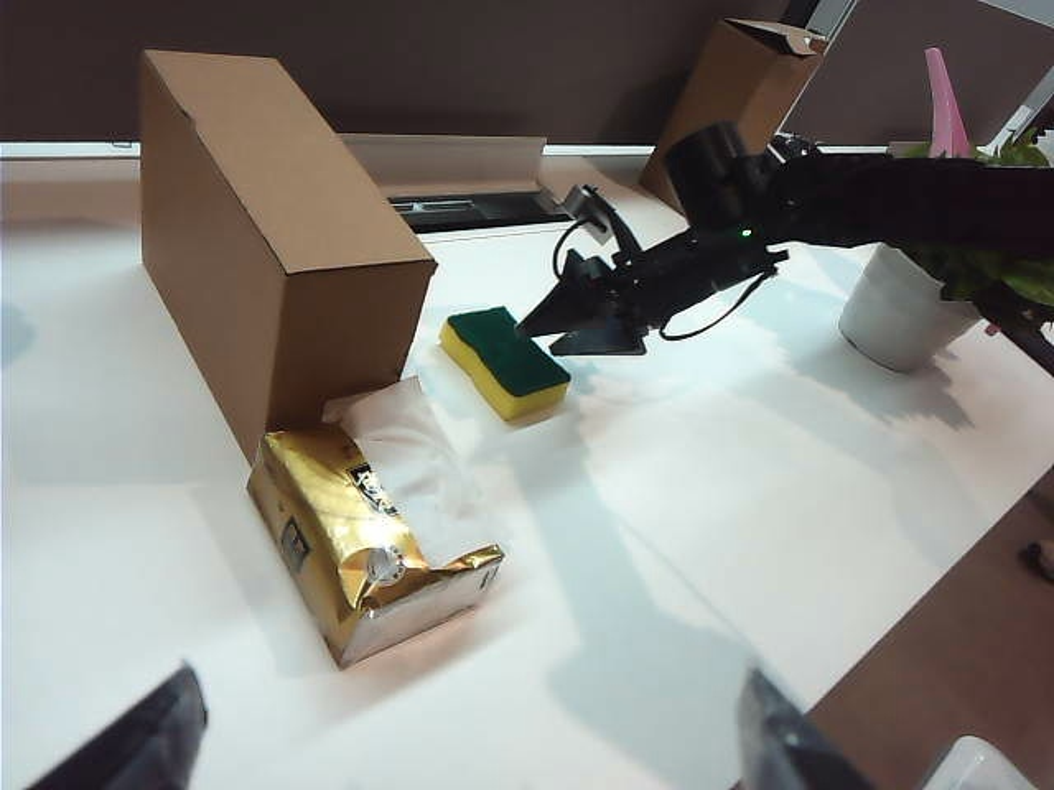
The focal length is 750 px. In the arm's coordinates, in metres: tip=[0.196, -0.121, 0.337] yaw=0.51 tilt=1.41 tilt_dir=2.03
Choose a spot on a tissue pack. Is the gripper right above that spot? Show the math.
Tissue pack: at (371, 545)
Going straight down, the gripper lands: below the picture
Error right in the picture: about -0.013 m
Error up in the picture: about 0.223 m
Picture right, in the arm's axes = (cos(yaw), sin(yaw)) = (cos(0.51), sin(0.51)) = (0.873, 0.488)
Picture up, in the arm's axes = (-sin(yaw), cos(yaw)) = (-0.488, 0.873)
Move = error right * picture right + error up * picture up = -0.013 * (0.873, 0.488) + 0.223 * (-0.488, 0.873) = (-0.120, 0.188) m
Goal = tip + move = (0.196, -0.121) + (-0.120, 0.188) = (0.076, 0.067) m
Length of the move = sqrt((-0.120)^2 + 0.188^2) = 0.223 m
Lined up (within 0.02 m)? 0.223 >= 0.02, so no
